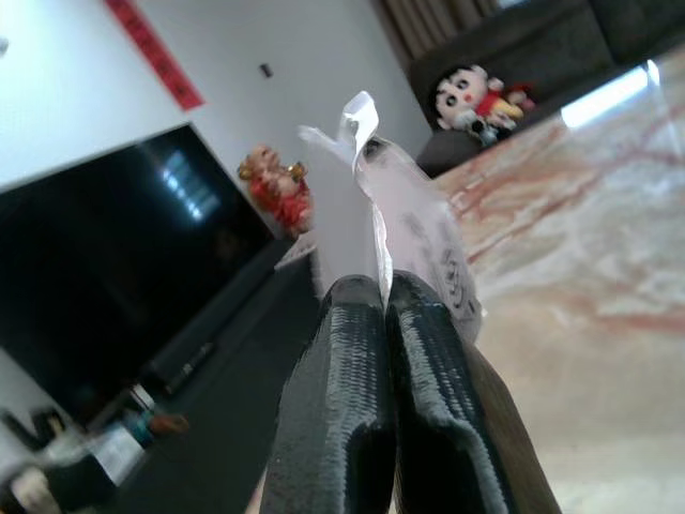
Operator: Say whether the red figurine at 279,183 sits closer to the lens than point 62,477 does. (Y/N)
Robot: N
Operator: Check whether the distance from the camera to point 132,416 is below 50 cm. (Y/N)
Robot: N
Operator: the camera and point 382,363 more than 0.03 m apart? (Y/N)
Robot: Y
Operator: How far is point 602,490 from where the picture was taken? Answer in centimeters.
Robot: 18.4 cm
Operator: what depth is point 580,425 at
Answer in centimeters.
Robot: 21.7 cm
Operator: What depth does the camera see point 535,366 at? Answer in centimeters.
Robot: 26.9 cm
